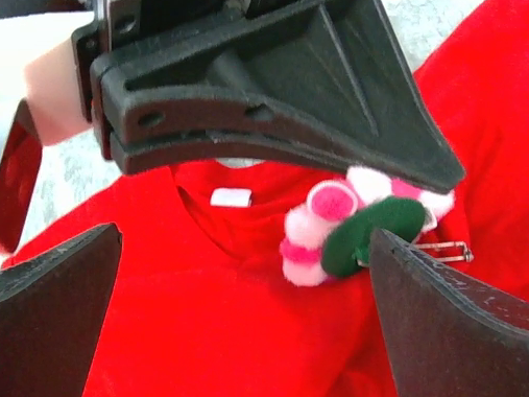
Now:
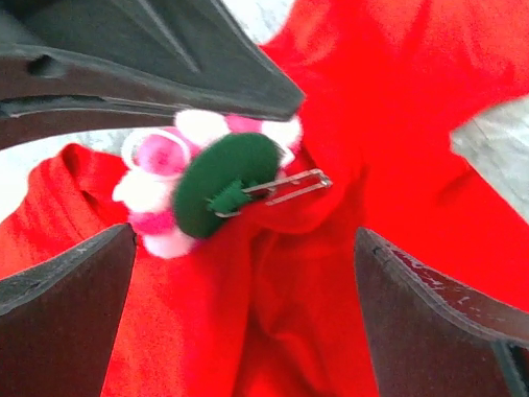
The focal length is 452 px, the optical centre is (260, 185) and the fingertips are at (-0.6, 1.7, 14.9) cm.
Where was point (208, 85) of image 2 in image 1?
[383, 149]
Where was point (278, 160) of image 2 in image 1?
[422, 225]
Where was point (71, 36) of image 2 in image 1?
[279, 83]
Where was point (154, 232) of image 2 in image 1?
[299, 261]
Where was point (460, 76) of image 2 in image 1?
out of view
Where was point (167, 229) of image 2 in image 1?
[310, 263]
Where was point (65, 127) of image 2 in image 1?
[247, 155]
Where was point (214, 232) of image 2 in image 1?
[349, 276]
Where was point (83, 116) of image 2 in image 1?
[267, 151]
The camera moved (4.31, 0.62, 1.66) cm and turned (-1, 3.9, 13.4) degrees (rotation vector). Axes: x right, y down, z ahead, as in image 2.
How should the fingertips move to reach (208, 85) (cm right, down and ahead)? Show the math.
Match in image 1: (383, 149)
Lens distortion: small
With the camera's turn undone = (383, 149) rotated by (1, -3.9, -13.4) degrees = (339, 118)
Shift in x = 339 − 208 = 131 px
Pixels from centre = 339 − 260 = 79 px
Depth = (focal length × move right − pixels from centre × move ahead) ÷ shift = (452 × 4.31 − 79 × 1.66) ÷ 131 = (1948.12 − 131.14) ÷ 131 = 1816.98 ÷ 131 = 13.9 cm
Right of the camera = (x − centre x) × depth ÷ focal length = (208 − 260) × 13.9 ÷ 452 = -1.6 cm
Down from the camera = (y − centre y) × depth ÷ focal length = (85 − 185) × 13.9 ÷ 452 = -3.1 cm
From the fingertips = (right, down, depth) − fingertips = (-1.6, -3.1, 13.9) − (-0.6, 1.7, 14.9) = (-1.0, -4.8, -1.0) cm
Between the fingers? no
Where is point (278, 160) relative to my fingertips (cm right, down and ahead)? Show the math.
Match in image 1: (422, 225)
Lens distortion: small
With the camera's turn undone = (422, 225) rotated by (1, -3.9, -13.4) degrees = (392, 182)
Shift in x = 392 − 278 = 114 px
Pixels from centre = 392 − 260 = 132 px
Depth = (focal length × move right − pixels from centre × move ahead) ÷ shift = (452 × 4.31 − 132 × 1.66) ÷ 114 = (1948.12 − 219.12) ÷ 114 = 1729 ÷ 114 = 15.2 cm
Right of the camera = (x − centre x) × depth ÷ focal length = (278 − 260) × 15.2 ÷ 452 = 0.6 cm
Down from the camera = (y − centre y) × depth ÷ focal length = (160 − 185) × 15.2 ÷ 452 = -0.8 cm
From the fingertips = (right, down, depth) − fingertips = (0.6, -0.8, 15.2) − (-0.6, 1.7, 14.9) = (1.2, -2.5, 0.3) cm
Between the fingers? no
